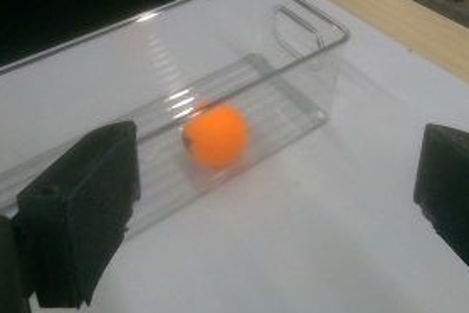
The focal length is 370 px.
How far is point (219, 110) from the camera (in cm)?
19.5
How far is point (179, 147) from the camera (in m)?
0.249
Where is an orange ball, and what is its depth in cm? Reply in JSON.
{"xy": [216, 132], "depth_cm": 21.0}
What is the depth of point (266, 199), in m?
0.228
